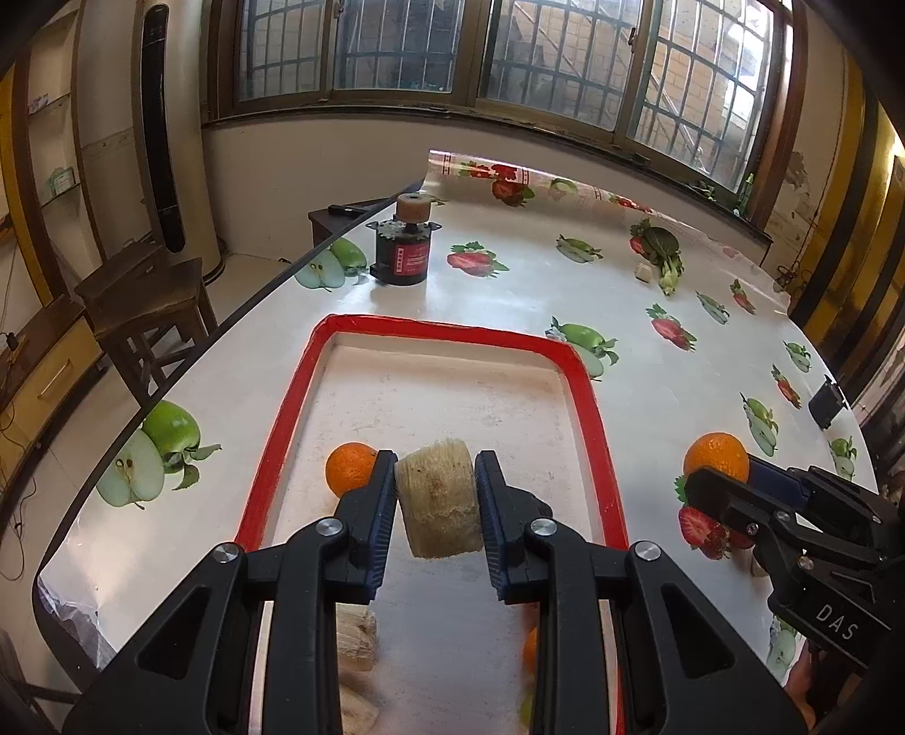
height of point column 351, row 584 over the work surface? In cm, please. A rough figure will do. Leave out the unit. 11
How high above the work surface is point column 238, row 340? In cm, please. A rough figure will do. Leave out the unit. 2
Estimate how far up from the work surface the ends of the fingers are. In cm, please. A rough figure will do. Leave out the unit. 8
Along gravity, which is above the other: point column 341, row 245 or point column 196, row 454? point column 341, row 245
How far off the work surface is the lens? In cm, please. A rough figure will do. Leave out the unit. 20
